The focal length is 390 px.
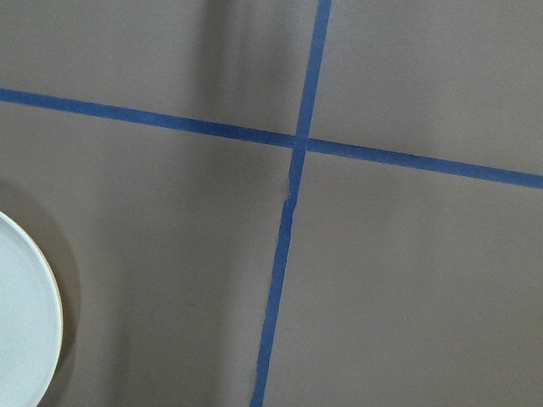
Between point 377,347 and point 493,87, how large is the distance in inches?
8.68

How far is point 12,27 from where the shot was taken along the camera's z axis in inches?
11.98

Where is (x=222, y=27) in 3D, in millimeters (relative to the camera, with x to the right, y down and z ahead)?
(-38, -135, 302)

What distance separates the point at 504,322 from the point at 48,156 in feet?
1.25

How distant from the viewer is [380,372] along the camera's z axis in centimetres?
31.0

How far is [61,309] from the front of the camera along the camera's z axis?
30.6cm

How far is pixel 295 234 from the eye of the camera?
30.7cm

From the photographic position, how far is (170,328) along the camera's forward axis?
312 millimetres

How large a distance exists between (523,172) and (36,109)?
38.3cm

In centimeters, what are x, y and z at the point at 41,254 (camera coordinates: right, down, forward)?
(-17.7, 4.0, 30.1)

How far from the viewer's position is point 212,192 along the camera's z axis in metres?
0.31

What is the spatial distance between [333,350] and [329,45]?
238mm

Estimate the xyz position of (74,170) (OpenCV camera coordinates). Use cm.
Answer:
(-15.6, -2.5, 30.8)

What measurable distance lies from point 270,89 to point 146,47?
101 millimetres

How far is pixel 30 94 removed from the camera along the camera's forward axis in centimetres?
30.7

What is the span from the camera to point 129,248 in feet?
1.02

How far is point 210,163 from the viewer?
1.004 ft

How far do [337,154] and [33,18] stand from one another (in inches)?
10.20
